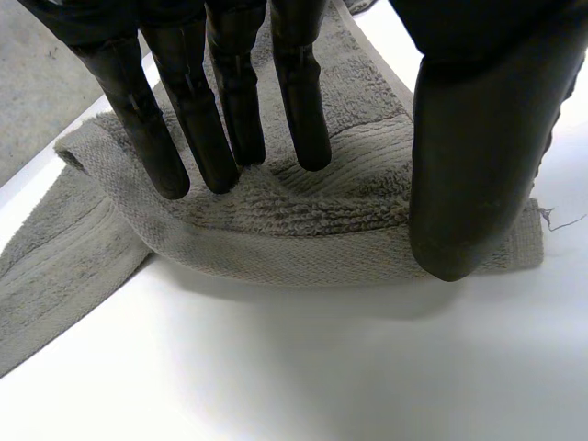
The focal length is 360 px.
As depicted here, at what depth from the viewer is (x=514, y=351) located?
147mm

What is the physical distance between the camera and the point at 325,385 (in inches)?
6.22

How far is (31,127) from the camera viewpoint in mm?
646

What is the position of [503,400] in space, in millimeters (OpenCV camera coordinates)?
(80, 68, 137)

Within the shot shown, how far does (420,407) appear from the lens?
14.2 centimetres

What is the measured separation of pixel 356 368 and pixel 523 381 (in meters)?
0.065

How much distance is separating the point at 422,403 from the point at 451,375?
0.017 m

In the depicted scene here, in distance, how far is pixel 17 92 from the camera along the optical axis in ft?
2.075

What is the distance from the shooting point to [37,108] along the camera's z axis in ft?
2.151

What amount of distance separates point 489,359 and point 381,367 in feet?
0.143

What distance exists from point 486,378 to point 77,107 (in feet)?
2.701

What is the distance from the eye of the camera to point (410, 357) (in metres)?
0.156

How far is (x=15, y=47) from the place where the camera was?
635 millimetres

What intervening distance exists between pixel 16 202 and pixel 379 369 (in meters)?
0.553

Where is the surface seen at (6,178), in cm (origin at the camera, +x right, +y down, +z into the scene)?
(-49.2, -7.7, 61.0)

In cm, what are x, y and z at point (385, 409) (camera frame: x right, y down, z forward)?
(3.7, 7.5, 14.5)

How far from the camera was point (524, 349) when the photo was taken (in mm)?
146
